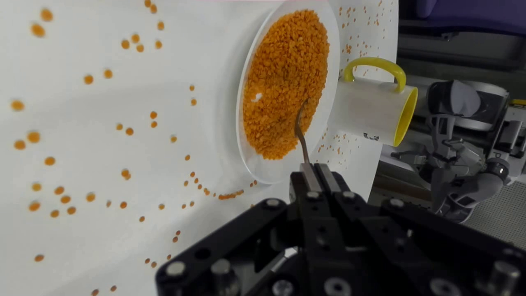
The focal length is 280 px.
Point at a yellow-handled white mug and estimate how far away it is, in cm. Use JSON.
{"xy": [373, 107], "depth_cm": 35.6}
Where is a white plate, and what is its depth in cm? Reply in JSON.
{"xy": [269, 171], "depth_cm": 29.5}
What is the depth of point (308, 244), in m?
0.09
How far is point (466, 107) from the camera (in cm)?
145.0
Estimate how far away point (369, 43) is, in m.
0.45
